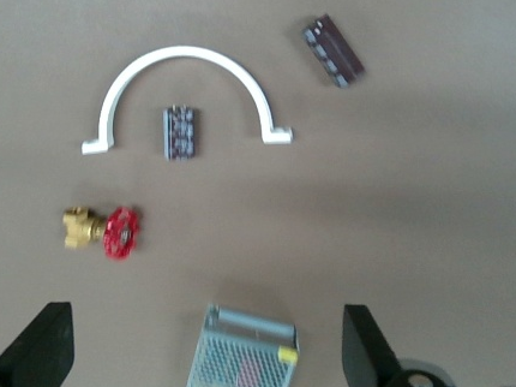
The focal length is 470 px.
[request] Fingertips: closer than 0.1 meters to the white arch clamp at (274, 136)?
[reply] No
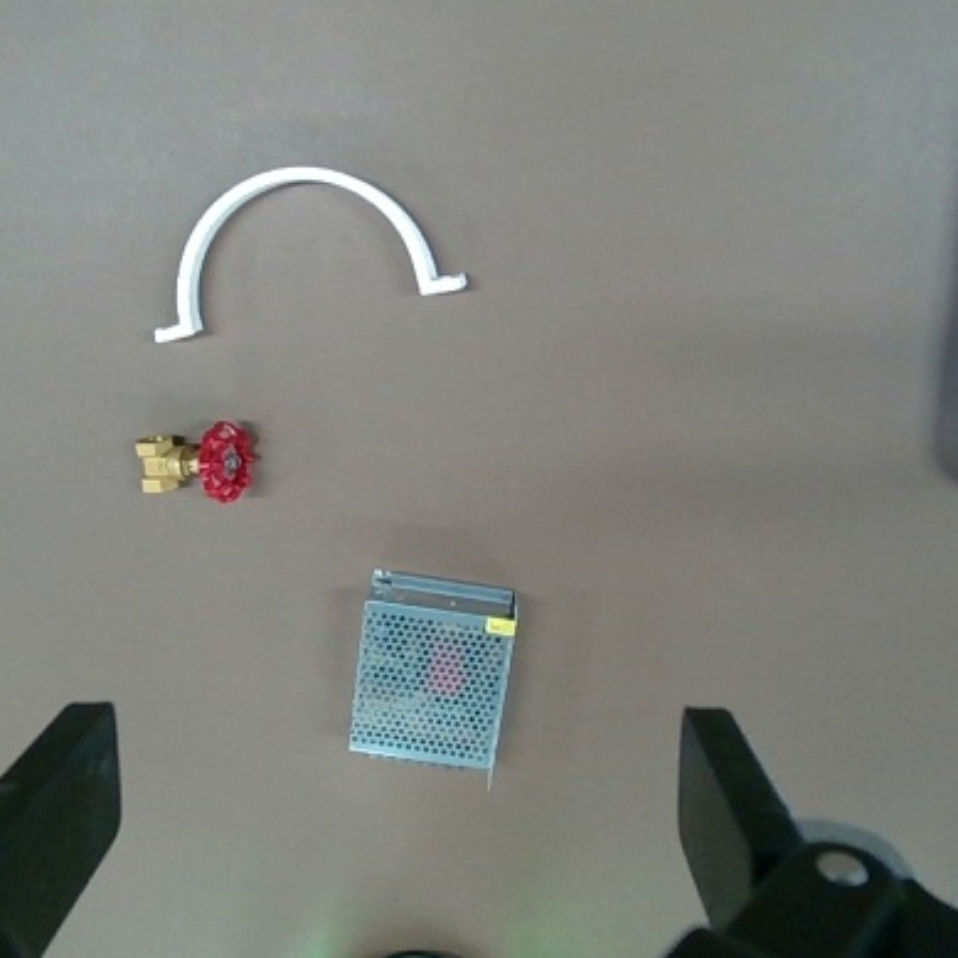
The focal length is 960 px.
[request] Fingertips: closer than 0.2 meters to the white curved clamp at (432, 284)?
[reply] No
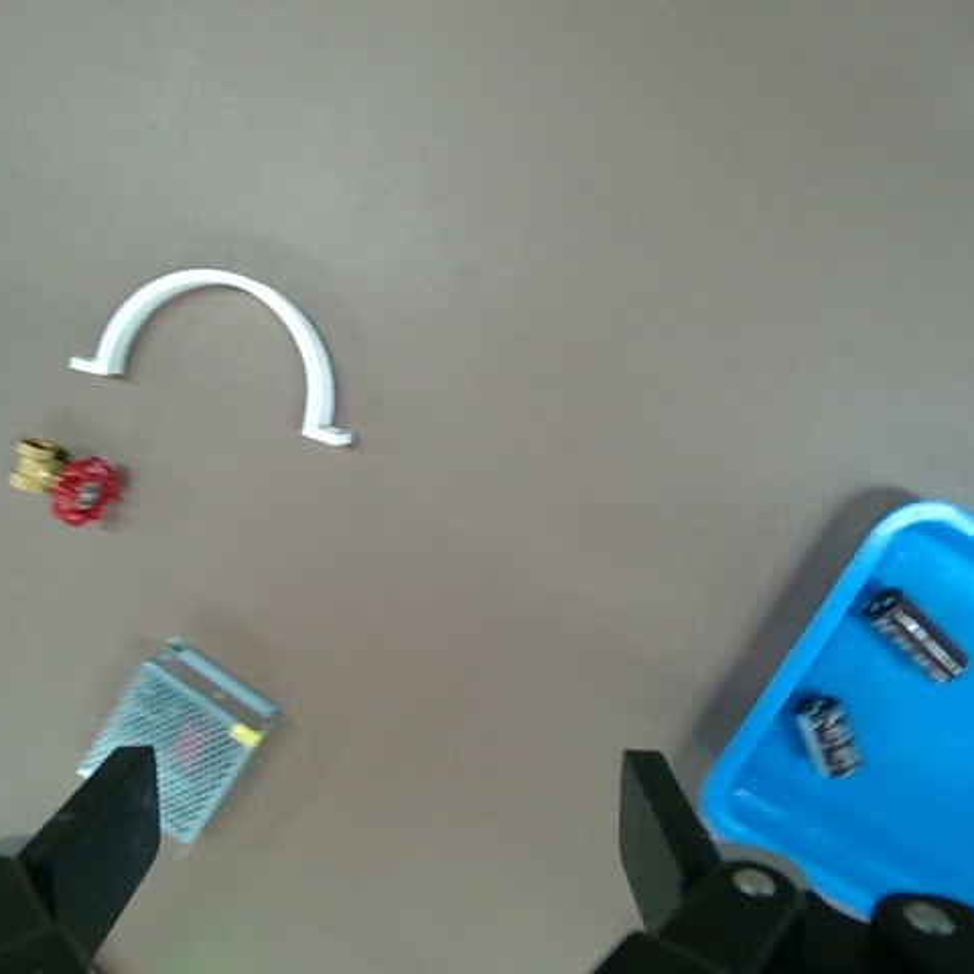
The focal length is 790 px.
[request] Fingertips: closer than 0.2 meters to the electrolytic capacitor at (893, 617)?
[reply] No
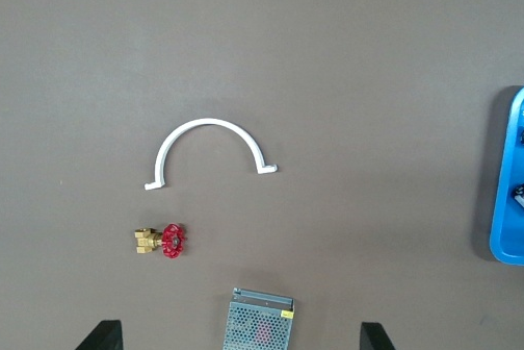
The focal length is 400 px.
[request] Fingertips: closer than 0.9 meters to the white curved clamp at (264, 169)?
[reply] Yes
